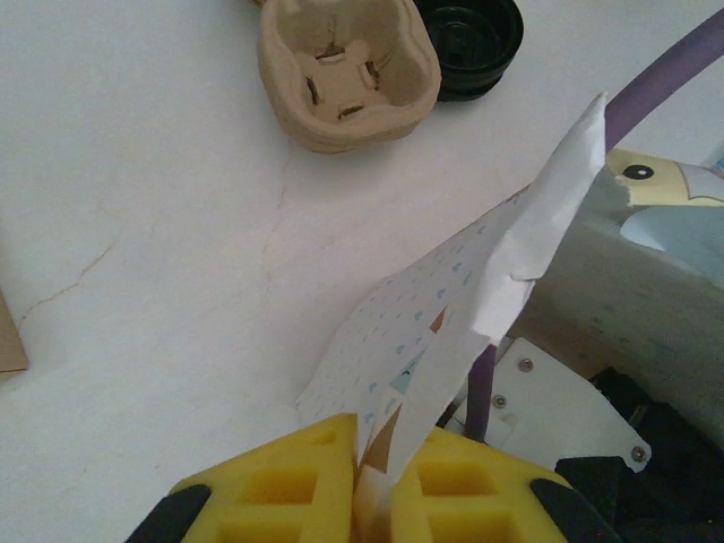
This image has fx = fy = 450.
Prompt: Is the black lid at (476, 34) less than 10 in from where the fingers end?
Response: No.

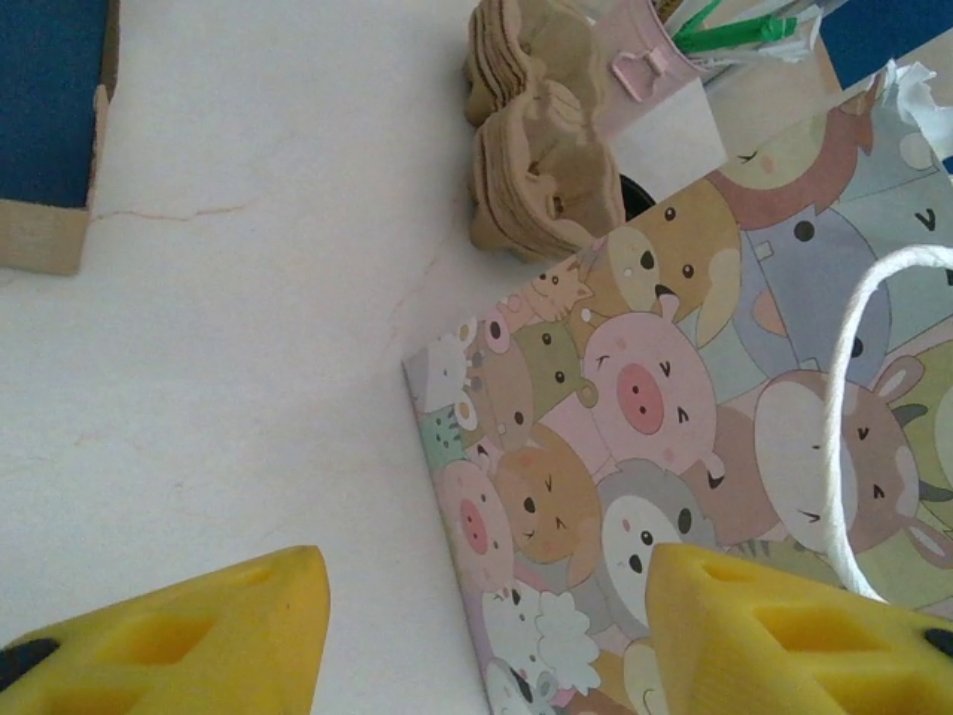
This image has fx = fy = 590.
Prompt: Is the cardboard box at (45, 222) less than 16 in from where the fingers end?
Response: Yes.

